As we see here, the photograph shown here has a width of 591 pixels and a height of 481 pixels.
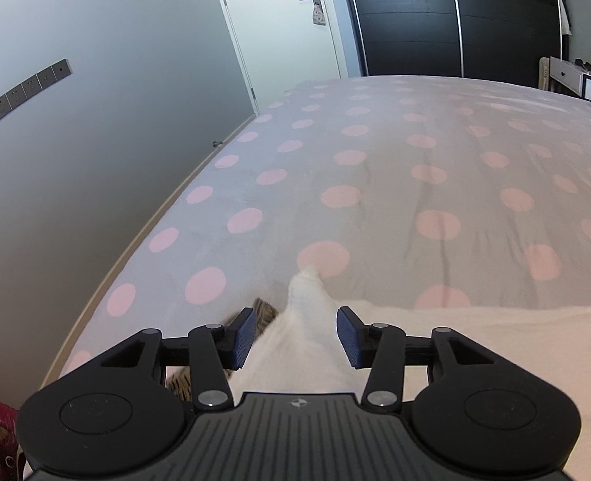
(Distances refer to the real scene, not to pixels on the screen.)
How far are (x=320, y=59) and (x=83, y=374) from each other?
7.761ft

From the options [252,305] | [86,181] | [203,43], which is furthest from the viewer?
[203,43]

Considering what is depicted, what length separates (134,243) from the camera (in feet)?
4.446

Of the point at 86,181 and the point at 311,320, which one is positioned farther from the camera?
the point at 86,181

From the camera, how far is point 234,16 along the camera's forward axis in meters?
1.778

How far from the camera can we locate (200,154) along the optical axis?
5.858ft

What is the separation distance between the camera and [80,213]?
1029mm

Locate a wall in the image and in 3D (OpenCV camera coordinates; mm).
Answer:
(85, 142), at (-967, -455, 1003)

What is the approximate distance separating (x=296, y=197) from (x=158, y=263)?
281 millimetres

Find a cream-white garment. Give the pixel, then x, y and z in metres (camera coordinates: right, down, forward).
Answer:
(464,323), at (0.190, 0.093, 0.274)

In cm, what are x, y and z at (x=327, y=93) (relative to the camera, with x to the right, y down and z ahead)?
(12.6, -58.0, 102.6)

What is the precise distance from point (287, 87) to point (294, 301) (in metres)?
2.296

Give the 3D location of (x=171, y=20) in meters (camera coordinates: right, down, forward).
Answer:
(-0.790, -1.400, 1.299)

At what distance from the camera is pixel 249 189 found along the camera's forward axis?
1.929 feet

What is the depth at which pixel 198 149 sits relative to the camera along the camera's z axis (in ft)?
5.787

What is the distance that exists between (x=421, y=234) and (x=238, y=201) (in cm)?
35.3

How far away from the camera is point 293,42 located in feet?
6.102

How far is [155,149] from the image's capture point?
142.2cm

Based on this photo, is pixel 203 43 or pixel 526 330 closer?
pixel 526 330
